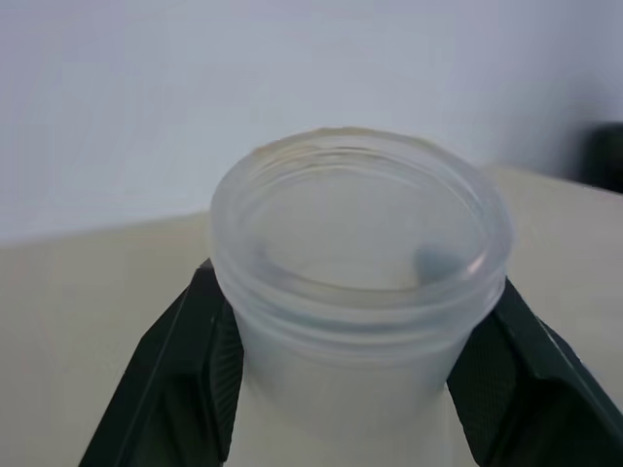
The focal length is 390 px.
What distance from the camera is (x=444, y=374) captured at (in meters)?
0.074

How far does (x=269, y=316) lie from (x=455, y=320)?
3.0cm

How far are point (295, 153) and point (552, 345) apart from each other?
59 millimetres

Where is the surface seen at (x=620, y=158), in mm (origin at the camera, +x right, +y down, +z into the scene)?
(711, -178, 869)

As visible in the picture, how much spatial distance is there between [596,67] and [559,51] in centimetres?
11.4

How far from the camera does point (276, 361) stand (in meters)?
0.067

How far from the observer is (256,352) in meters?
0.069

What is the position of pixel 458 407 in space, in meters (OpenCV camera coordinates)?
(0.029, 0.034, 0.075)

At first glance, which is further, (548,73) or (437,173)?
(548,73)

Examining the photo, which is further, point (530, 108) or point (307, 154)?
point (530, 108)

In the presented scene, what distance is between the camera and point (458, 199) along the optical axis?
74mm

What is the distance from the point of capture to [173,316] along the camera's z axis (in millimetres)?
65

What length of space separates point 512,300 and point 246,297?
47mm

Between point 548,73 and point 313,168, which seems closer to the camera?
point 313,168

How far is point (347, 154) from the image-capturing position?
0.265 ft

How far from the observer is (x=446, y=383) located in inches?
3.19

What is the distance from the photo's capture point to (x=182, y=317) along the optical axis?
64 mm

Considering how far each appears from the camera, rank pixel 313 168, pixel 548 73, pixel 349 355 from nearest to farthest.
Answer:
pixel 349 355 → pixel 313 168 → pixel 548 73

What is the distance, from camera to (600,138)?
0.911 m

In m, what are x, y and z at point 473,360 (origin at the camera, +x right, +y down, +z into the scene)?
(0.029, 0.023, 0.069)

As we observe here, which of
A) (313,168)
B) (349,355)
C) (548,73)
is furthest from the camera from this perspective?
(548,73)

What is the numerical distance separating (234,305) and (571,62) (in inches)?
40.06

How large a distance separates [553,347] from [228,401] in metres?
0.056
